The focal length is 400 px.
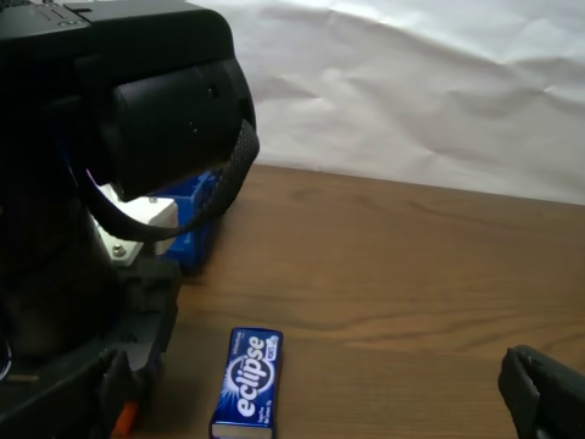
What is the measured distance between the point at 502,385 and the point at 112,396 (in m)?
0.087

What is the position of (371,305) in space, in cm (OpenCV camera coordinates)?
(7.4, 8.0, 36.7)

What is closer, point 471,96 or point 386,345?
point 386,345

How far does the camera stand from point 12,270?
14.3 centimetres

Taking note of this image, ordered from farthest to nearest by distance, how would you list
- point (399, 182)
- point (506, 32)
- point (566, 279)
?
1. point (399, 182)
2. point (506, 32)
3. point (566, 279)

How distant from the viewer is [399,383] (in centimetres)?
29.3

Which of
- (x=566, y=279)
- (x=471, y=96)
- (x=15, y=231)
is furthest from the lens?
(x=471, y=96)

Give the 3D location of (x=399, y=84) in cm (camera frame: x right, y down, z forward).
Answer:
(14.2, -17.9, 52.2)

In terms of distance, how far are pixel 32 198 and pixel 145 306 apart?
77 mm

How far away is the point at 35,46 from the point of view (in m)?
0.118

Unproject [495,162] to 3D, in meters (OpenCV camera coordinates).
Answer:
(0.303, -0.084, 0.574)

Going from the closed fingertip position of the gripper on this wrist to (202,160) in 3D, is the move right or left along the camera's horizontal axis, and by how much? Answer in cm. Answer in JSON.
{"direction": "left", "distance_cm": 4.1}

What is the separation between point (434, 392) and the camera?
0.949 ft

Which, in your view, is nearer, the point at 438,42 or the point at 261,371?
the point at 261,371

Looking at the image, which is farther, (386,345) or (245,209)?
(245,209)

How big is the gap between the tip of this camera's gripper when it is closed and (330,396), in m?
0.205

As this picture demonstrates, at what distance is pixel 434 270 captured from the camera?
425 millimetres

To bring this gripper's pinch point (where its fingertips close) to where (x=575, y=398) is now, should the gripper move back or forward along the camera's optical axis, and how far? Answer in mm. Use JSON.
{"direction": "back", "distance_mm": 34}

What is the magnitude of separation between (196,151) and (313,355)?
21.4 cm

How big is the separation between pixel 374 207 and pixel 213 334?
300 millimetres

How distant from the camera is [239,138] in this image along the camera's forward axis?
15.7cm

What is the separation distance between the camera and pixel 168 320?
20.3 centimetres

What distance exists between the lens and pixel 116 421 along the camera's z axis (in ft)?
0.286

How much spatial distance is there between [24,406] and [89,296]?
11.4cm

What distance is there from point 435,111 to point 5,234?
51.9 cm

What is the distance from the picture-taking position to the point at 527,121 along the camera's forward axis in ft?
1.763

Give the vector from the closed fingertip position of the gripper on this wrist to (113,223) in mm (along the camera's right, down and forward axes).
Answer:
(-76, -30, 61)
